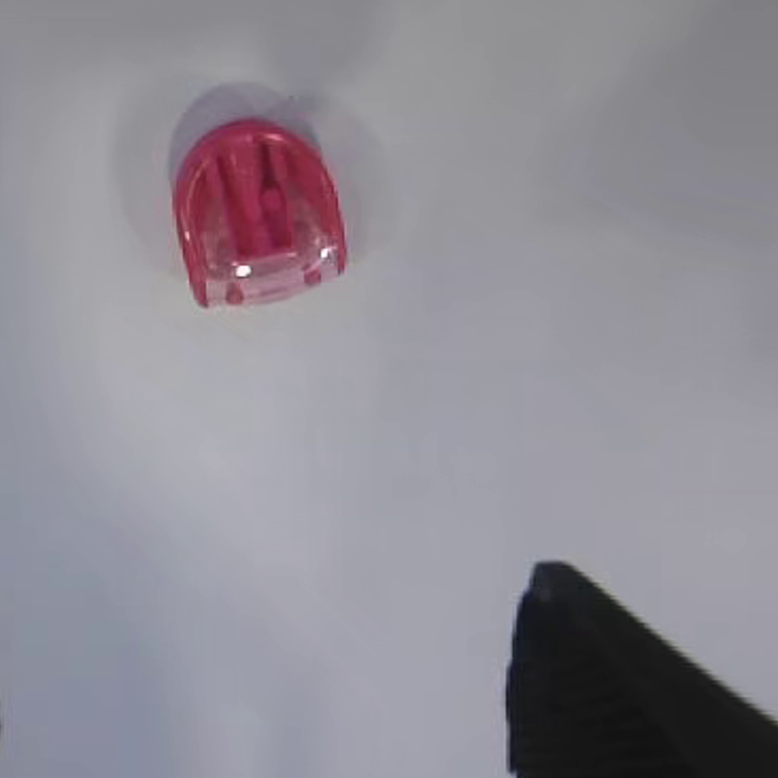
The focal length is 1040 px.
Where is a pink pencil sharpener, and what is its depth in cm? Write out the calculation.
Location: (256, 196)
Edge pixels: (234, 122), (278, 299)
Span in the image = sqrt((278 - 234)^2 + (299 - 122)^2) = 182 px
True span ≈ 4.0 cm
Depth = focal length * true span / span in the image = 1040 * 4.0 / 182 = 22.9 cm
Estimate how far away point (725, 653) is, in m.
0.29
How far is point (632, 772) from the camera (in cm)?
8.8
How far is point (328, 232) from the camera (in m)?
0.23
